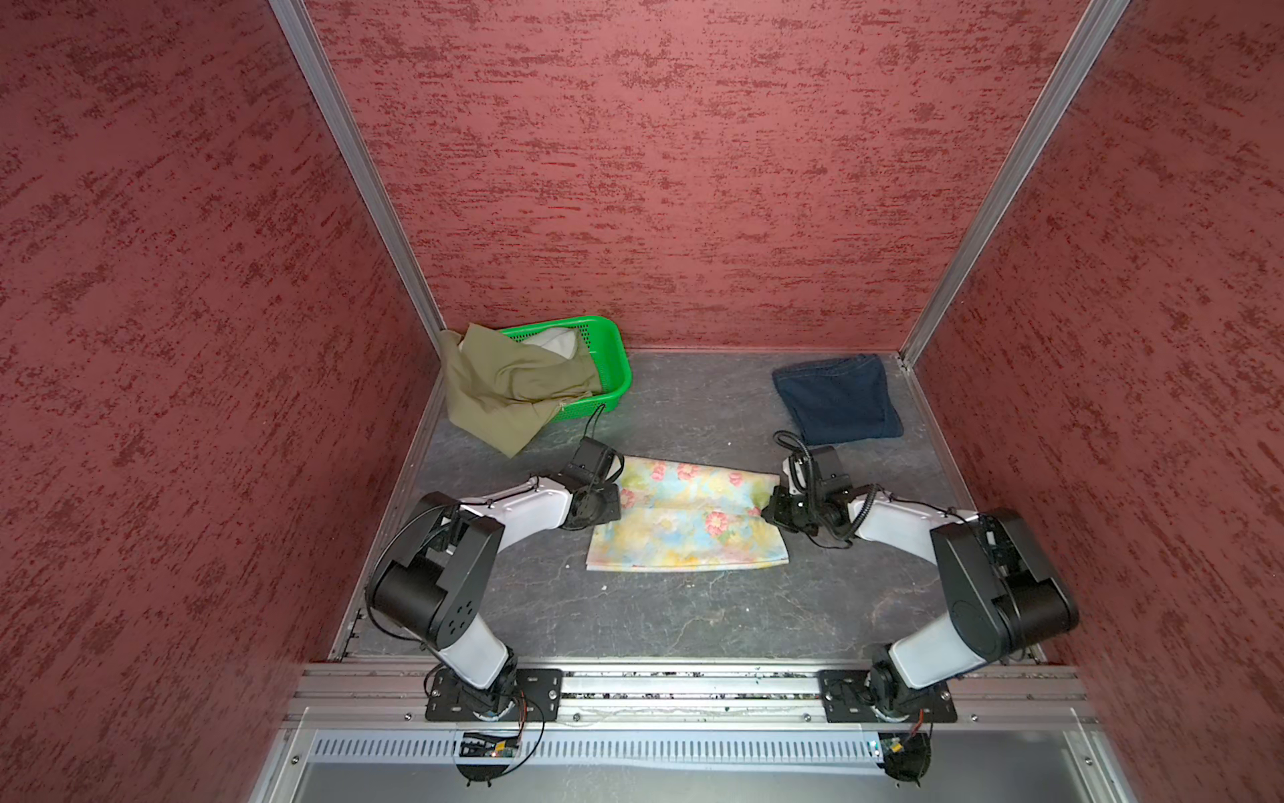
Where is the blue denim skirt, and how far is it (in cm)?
(830, 399), 112.4 cm
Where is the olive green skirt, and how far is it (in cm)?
(503, 389), 114.1 cm
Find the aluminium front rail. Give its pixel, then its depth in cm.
(600, 694), 76.6 cm
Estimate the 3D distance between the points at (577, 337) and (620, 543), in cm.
49.3
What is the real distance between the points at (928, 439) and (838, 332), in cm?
32.9
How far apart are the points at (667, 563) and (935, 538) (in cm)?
47.8
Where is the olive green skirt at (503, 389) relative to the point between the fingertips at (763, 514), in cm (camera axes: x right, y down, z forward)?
-57.3, -24.8, 18.7
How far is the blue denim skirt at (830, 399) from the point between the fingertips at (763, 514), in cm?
34.1
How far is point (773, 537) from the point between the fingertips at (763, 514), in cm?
6.8
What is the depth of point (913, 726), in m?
0.736
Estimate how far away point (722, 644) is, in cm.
80.7
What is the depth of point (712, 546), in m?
0.901
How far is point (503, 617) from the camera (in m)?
0.833
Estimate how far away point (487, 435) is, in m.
0.983
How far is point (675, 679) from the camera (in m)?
0.780
